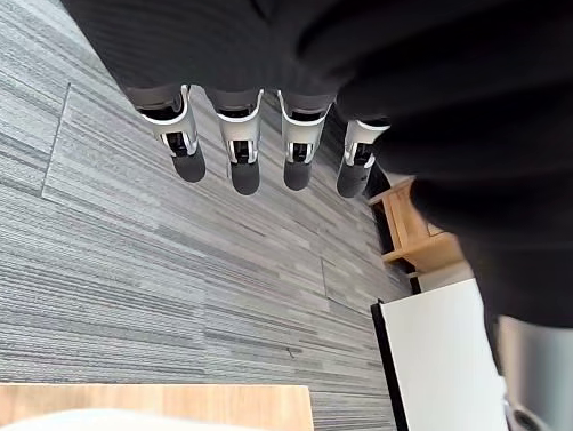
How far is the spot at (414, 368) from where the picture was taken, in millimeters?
roughly 1257 mm

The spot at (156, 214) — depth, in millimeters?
roughly 758 mm

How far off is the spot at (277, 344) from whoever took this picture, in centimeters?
roughly 86.5 cm

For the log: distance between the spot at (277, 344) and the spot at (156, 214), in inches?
roughly 17.0 in

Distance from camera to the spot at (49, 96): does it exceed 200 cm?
no

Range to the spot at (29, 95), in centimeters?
roughly 65.9 cm

